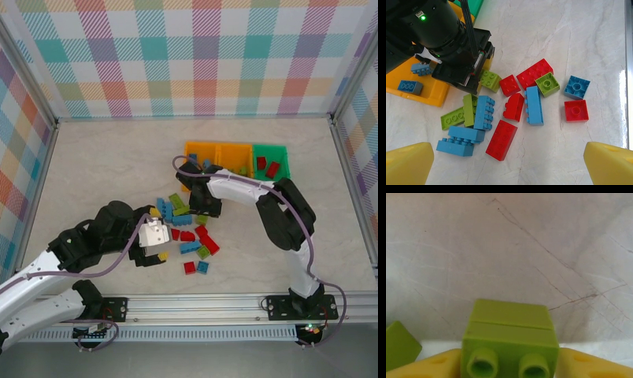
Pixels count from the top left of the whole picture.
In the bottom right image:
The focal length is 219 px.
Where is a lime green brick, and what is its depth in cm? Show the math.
Position in the image: (510, 332)
Edges: (461, 353), (557, 361)
Size in pixels = sqrt((557 - 461)^2 + (361 - 353)^2) = 96 px
Actual size ≈ 3.1 cm
Depth = focal length * actual size / size in pixels = 219 * 3.1 / 96 = 7.1 cm
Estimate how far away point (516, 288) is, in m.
0.095
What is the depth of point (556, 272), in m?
0.092
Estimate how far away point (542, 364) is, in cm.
6.6
